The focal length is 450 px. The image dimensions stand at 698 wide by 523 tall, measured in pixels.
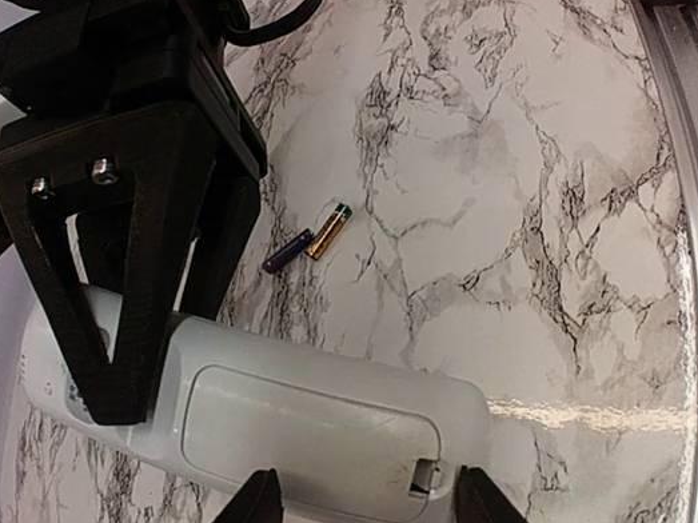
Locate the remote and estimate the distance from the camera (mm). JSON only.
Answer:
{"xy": [315, 428], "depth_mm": 98}

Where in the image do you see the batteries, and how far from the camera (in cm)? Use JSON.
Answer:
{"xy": [326, 234], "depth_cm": 30.6}

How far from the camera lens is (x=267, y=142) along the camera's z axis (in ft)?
1.27

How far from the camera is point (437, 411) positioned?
0.319 feet

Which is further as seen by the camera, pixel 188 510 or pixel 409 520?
pixel 188 510

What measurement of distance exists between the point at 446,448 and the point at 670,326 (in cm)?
17.1

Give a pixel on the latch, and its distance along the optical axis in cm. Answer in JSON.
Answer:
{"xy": [425, 475], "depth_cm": 9.2}

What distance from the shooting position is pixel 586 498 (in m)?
0.18

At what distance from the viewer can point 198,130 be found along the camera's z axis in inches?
3.89

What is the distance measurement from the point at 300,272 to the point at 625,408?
0.726 ft

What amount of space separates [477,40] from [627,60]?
4.75 inches

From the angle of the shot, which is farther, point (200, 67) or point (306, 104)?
point (306, 104)

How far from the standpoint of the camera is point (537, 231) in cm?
24.3

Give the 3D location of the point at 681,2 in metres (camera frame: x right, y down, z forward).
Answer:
(0.251, -0.198, 0.237)

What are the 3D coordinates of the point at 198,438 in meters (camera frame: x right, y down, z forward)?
(-0.037, 0.043, 0.101)

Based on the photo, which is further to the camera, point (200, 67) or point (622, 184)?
point (622, 184)

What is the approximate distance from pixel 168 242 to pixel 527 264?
19.9 centimetres

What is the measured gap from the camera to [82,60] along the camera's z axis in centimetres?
8.5

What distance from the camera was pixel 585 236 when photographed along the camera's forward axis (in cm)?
22.8

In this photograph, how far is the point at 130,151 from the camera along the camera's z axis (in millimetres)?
96
